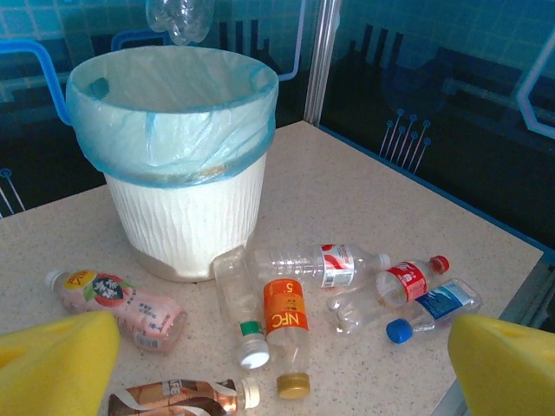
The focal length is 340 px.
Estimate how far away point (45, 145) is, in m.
0.613
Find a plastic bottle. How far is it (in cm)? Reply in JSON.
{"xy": [179, 17], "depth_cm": 65.4}
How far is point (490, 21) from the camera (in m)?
0.636
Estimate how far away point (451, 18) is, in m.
0.685
